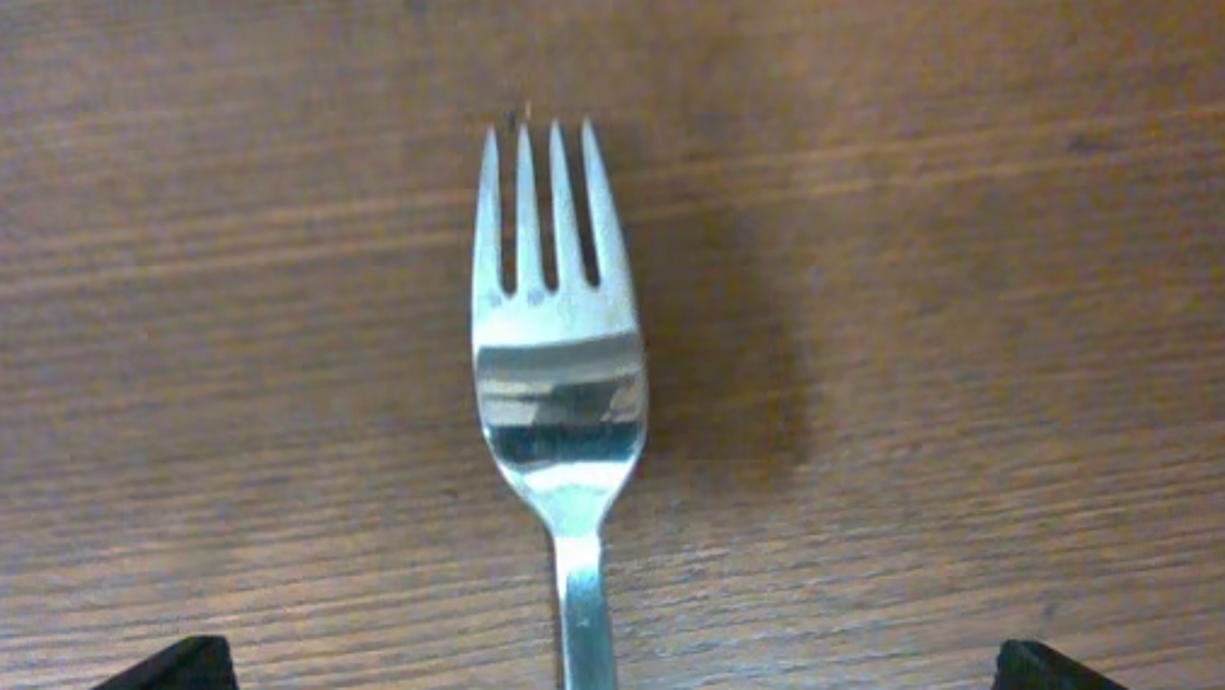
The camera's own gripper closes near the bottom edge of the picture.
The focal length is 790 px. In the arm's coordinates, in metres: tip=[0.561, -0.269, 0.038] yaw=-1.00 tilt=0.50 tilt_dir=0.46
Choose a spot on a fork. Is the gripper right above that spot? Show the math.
Fork: at (560, 383)
Spot straight below the gripper: (591, 612)
Offset right in the image ≈ -0.005 m
Offset up in the image ≈ 0.038 m
Image right, in the arm's axes = (cos(yaw), sin(yaw)) = (cos(-1.00), sin(-1.00)) = (0.540, -0.841)
Image up, in the arm's axes = (-sin(yaw), cos(yaw)) = (0.841, 0.540)
Move = offset right * image right + offset up * image up = -0.005 * (0.540, -0.841) + 0.038 * (0.841, 0.540) = (0.029, 0.025) m
Target = tip + move = (0.561, -0.269) + (0.029, 0.025) = (0.590, -0.244) m
Length of the move = sqrt(0.029^2 + 0.025^2) = 0.038 m
Lined up (within 0.02 m)? 0.038 >= 0.02, so no
